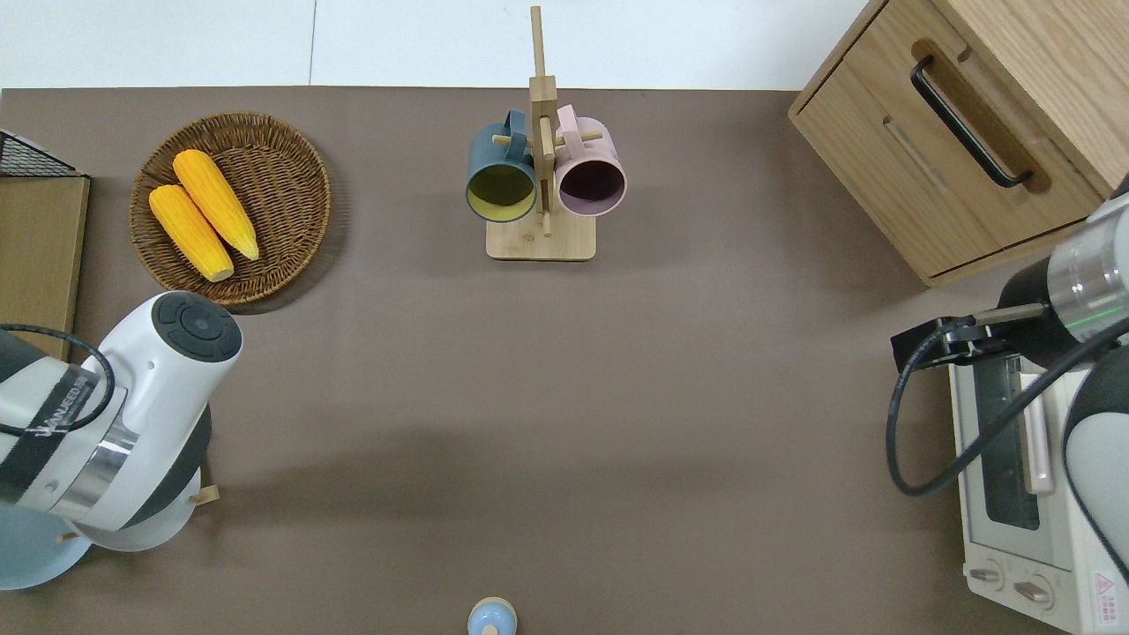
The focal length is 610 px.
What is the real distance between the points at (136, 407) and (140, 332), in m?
0.054
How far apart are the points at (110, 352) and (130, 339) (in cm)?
2.9
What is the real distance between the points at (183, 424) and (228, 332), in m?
0.076
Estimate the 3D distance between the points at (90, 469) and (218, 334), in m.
0.120
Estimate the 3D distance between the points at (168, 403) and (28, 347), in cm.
9.4
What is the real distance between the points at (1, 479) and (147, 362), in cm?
10.5
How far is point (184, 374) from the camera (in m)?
0.450
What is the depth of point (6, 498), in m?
0.398
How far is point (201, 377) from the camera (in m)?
0.461
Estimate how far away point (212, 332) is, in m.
0.472
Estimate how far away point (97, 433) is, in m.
0.412
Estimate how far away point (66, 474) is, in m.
0.401
